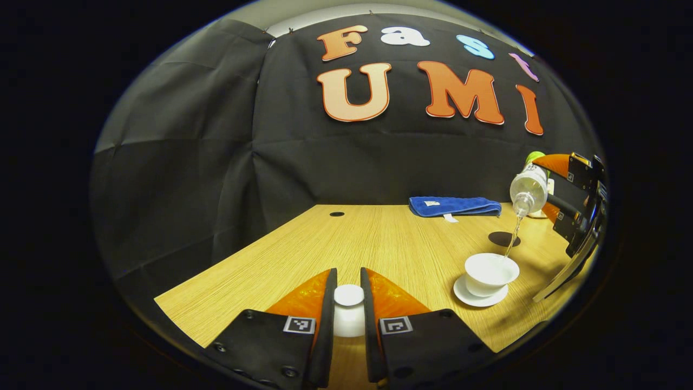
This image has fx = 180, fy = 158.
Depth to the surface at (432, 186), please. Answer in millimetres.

665 mm.

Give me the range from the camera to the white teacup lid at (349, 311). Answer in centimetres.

8.8 cm.

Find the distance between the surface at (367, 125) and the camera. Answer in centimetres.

62.0 cm.

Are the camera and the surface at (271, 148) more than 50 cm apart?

Yes.

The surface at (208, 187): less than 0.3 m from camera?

No.

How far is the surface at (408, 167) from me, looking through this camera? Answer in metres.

0.661 m.

